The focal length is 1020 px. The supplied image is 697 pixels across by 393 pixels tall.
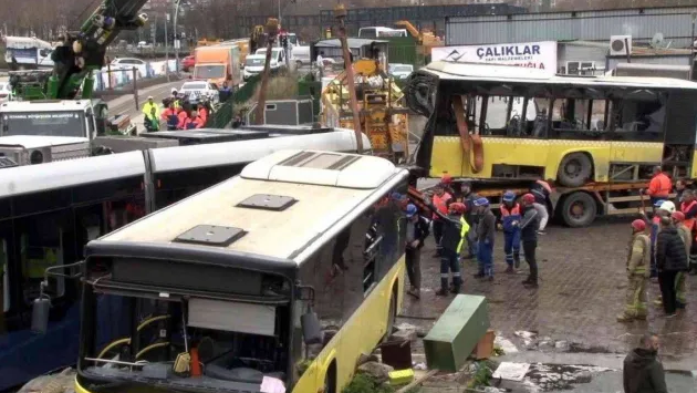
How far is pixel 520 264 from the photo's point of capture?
19625mm

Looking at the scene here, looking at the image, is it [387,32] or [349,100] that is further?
[387,32]

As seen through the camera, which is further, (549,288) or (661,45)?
(661,45)

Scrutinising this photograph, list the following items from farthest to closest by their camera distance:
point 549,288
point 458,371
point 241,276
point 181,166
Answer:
point 549,288, point 181,166, point 458,371, point 241,276

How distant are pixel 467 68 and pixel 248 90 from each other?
65.8ft

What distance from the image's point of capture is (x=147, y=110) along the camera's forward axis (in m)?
33.7

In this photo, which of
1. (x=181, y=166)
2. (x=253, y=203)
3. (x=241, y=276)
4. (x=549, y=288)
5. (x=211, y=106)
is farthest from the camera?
(x=211, y=106)

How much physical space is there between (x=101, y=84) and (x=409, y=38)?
62.6ft

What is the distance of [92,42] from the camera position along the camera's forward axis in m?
27.2

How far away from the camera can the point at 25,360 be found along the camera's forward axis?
1194 cm

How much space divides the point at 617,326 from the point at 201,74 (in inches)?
1645

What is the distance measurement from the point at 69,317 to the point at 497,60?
28.5 m

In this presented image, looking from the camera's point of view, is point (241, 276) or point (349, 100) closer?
point (241, 276)

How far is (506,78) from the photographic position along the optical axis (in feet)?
73.5

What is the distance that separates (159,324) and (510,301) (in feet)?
31.3

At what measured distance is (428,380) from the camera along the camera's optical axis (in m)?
11.8

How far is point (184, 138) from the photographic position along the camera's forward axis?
15813 millimetres

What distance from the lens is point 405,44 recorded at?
61018 mm

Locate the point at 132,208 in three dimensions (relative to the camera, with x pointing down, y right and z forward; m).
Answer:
(0.16, -2.91, 13.73)

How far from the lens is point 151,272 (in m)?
8.25

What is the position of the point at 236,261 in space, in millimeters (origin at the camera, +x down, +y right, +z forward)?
(521, -897, 8145)

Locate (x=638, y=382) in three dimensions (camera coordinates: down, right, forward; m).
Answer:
(1.72, 2.69, 9.47)

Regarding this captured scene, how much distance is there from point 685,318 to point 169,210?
29.3 feet
